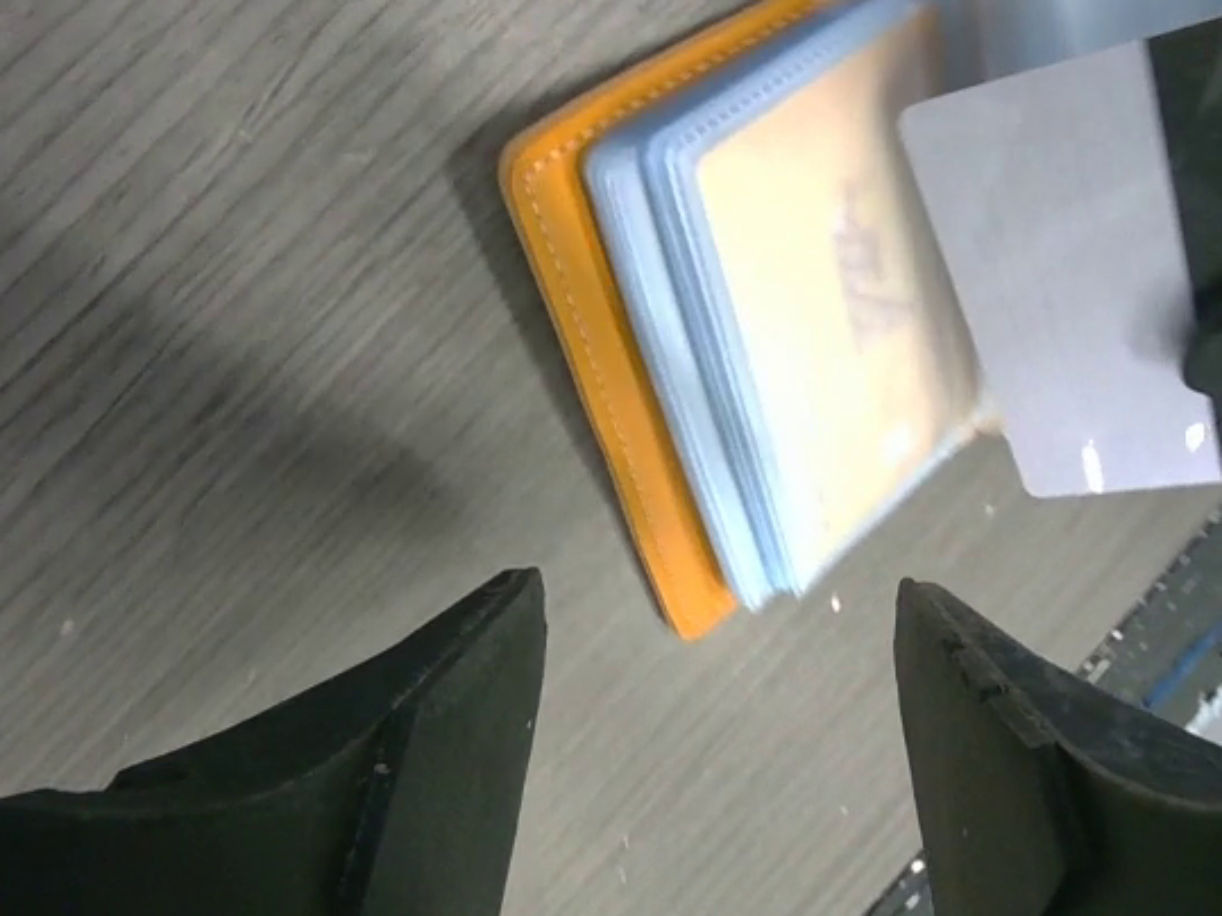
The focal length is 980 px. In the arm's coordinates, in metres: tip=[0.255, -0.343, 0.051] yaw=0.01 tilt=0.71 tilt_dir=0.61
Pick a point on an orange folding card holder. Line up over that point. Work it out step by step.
Orange folding card holder: at (542, 182)
Spot straight below the gripper: (628, 522)
Offset right in the picture ~ -0.012 m
Offset up in the picture ~ 0.059 m
Picture right, in the arm's axes = (cos(yaw), sin(yaw)) = (cos(0.01), sin(0.01)) = (1.000, 0.010)
Picture up, in the arm's axes = (-sin(yaw), cos(yaw)) = (-0.010, 1.000)
Move = offset right * picture right + offset up * picture up = -0.012 * (1.000, 0.010) + 0.059 * (-0.010, 1.000) = (-0.013, 0.059) m
New position = tip + move = (0.255, -0.343) + (-0.013, 0.059) = (0.242, -0.284) m
Distance to move = sqrt((-0.013)**2 + 0.059**2) = 0.060 m
Lined up before moving (within 0.02 m)? 0.060 >= 0.02, so no
